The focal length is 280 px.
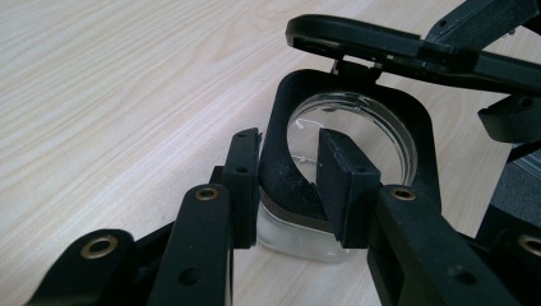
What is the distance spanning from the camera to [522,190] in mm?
1010

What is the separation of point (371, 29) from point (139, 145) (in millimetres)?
165

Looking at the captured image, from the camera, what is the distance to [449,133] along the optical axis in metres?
0.24

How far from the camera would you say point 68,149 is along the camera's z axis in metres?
0.19

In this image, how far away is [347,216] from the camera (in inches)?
3.28

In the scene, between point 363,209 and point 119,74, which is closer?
point 363,209

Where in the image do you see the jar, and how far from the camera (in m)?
(296,239), 0.174 m

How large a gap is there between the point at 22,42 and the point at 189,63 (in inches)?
5.42

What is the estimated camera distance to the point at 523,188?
1014 mm

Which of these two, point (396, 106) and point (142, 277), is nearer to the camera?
point (142, 277)

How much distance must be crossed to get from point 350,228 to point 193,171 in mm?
133

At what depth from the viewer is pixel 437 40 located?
0.12 metres

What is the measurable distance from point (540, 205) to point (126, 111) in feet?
4.41

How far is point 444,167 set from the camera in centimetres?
21.8

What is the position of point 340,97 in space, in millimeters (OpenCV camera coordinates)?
(34, -27, 136)

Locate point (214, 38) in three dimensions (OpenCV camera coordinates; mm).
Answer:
(-52, -107, 259)

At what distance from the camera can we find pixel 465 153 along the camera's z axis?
0.23m

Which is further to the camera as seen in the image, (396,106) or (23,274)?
(23,274)
